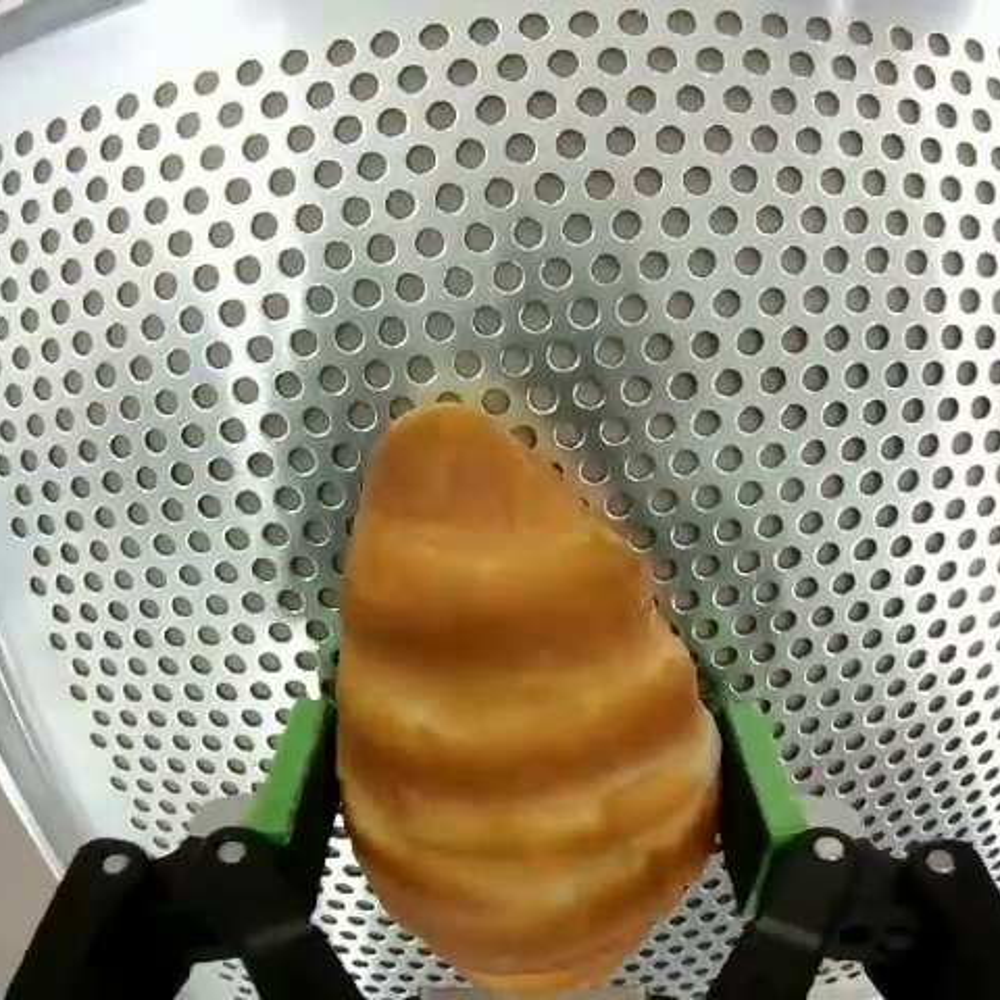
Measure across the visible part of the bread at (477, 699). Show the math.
Physical size ~ 5.8 cm
Edge pixels: (338, 699), (696, 699)
Apparent size = 696 - 338 = 358 px
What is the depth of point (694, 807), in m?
0.115
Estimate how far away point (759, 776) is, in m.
0.111
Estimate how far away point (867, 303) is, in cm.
12.1
